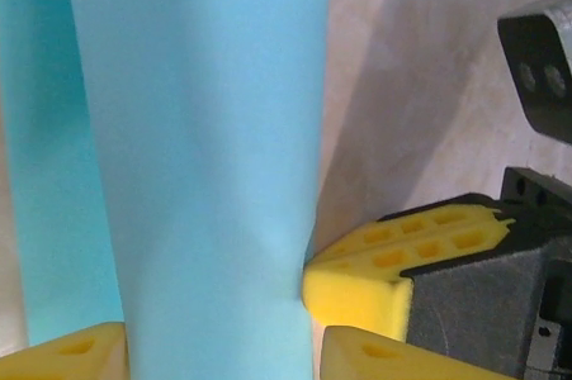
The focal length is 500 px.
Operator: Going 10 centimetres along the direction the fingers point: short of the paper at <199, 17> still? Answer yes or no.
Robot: No.
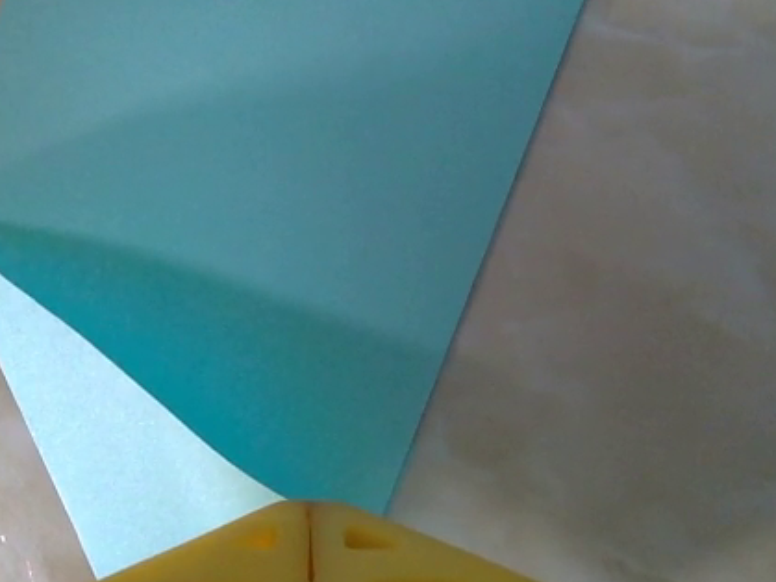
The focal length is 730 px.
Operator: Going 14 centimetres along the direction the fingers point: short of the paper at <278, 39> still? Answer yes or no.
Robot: No.
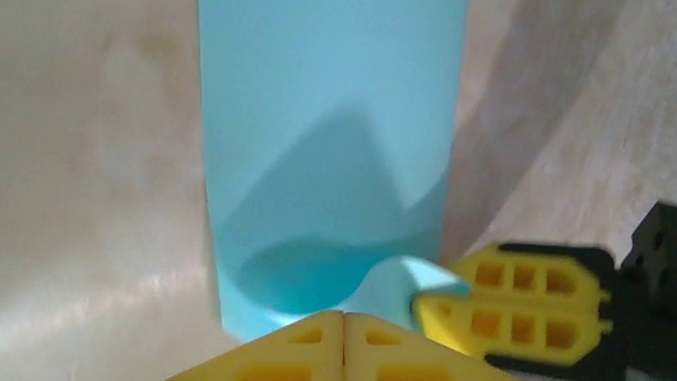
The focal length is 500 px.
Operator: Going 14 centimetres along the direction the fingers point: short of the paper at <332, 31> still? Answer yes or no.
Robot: No.
